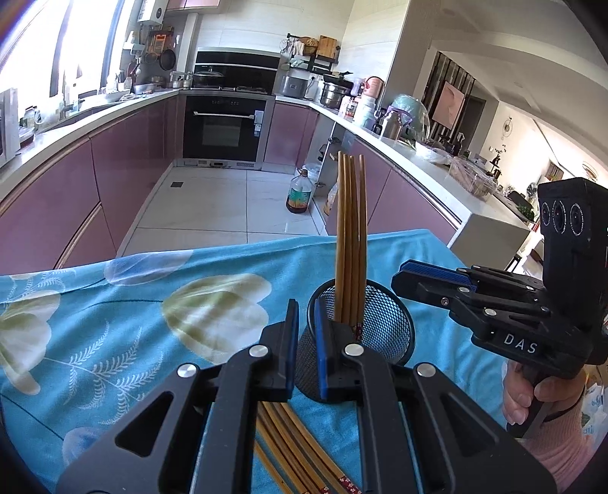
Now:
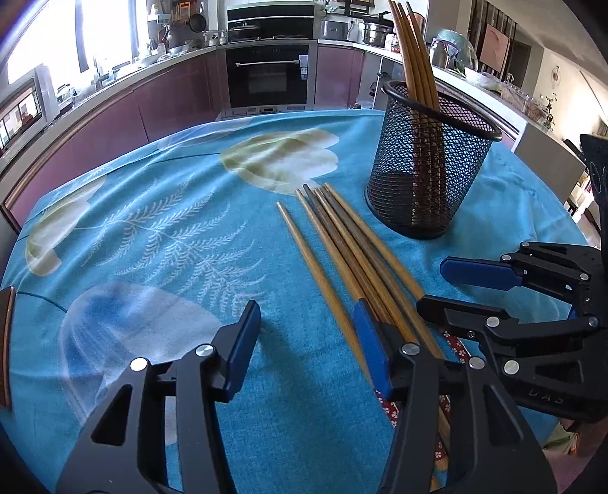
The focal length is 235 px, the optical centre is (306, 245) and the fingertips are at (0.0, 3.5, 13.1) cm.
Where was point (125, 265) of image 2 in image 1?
[105, 417]
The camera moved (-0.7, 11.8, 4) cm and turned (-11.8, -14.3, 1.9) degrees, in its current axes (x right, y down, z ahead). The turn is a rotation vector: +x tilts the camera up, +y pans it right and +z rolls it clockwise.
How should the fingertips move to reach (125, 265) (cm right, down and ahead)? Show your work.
Same point in image 1: (105, 417)
Lens distortion: too large to triangulate
Depth ≈ 13.7 cm
Right of the camera ≈ -13.5 cm
Down from the camera ≈ 1.5 cm
Offset = (right, down, depth) - fingertips = (-13.5, 1.5, 13.7) - (0.0, 3.5, 13.1) = (-13.5, -2.0, 0.6) cm
Would the fingertips close on that exact spot? no
